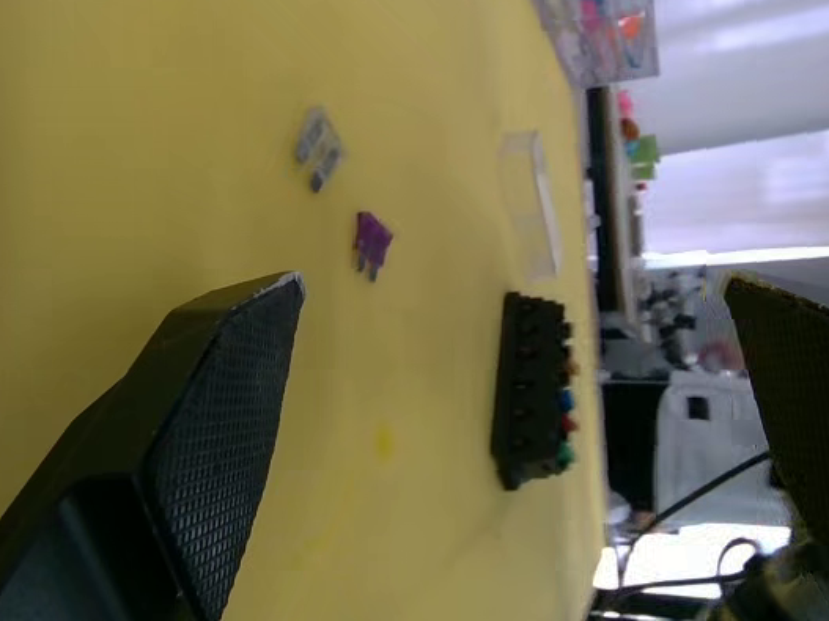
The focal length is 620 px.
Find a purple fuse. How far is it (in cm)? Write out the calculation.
Location: (372, 242)
Endpoints: (369, 275), (375, 219)
Span in the image = sqrt((375 - 369)^2 + (275 - 219)^2) = 56 px
Physical span: about 1.8 cm
Distance from the camera = focal length * physical span / span in the image = 620 * 1.8 / 56 = 19.9 cm
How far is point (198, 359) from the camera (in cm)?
6.8
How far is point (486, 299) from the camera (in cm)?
31.6
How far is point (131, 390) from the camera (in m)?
0.064
